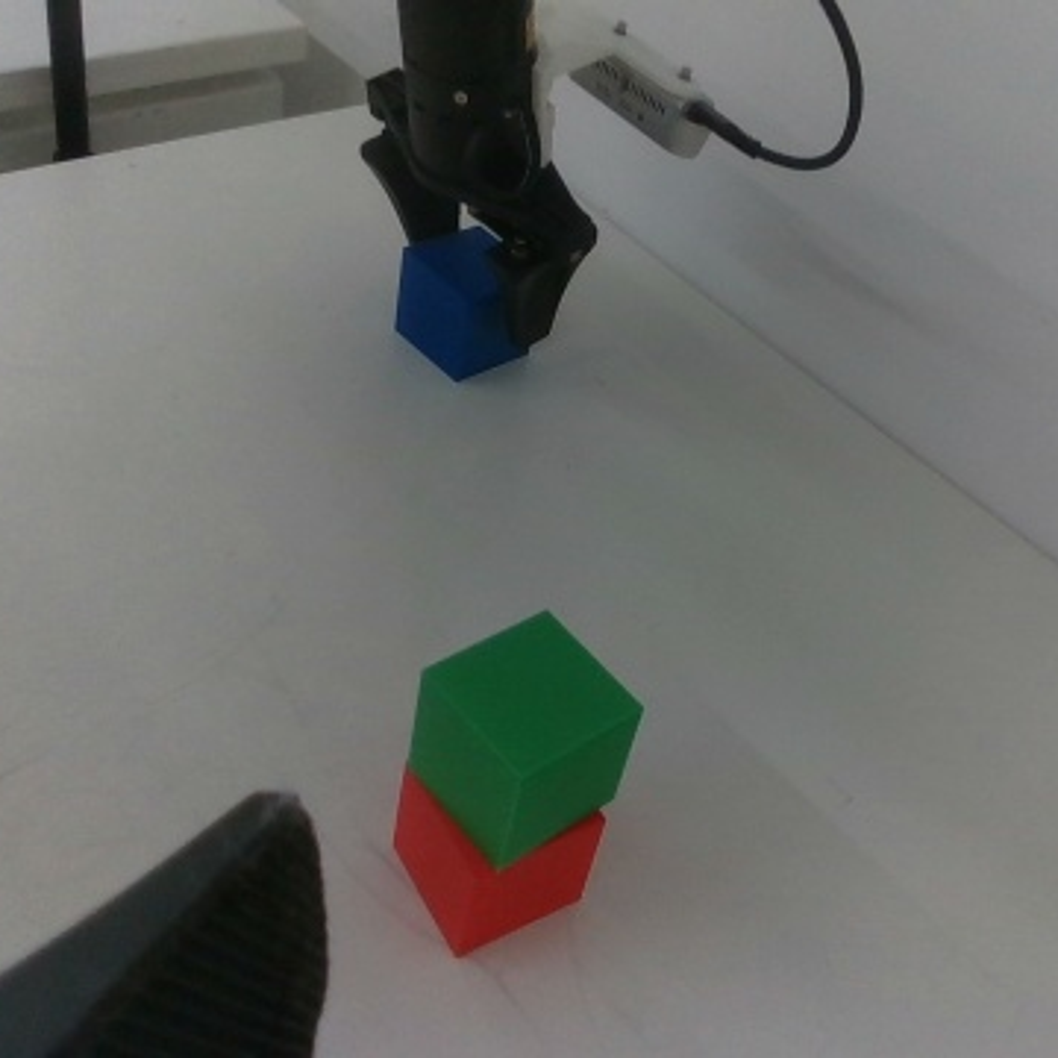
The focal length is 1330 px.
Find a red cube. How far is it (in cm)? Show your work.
Location: (492, 877)
Edges: (397, 854), (581, 896)
Apparent span = √((581 - 397)² + (896 - 854)²) = 189 px
Actual span ≈ 6.7 cm
Distance from the camera = focal length · actual span / apparent span = 1330 · 6.7 / 189 = 47.1 cm
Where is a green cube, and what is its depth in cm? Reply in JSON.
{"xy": [530, 721], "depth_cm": 40.4}
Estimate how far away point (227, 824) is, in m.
0.100
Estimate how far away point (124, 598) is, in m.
0.532
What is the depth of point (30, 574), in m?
0.530
